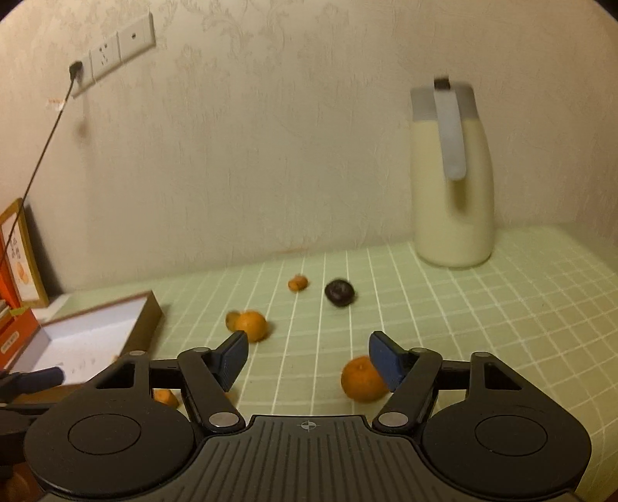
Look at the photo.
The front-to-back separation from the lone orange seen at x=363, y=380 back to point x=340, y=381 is 4.1 centimeters.
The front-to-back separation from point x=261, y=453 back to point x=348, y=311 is 32.0 centimeters.
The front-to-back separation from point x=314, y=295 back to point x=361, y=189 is 7.7 centimeters.
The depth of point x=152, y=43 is 37.4 centimeters.
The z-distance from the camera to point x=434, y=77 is 38.3 centimeters.
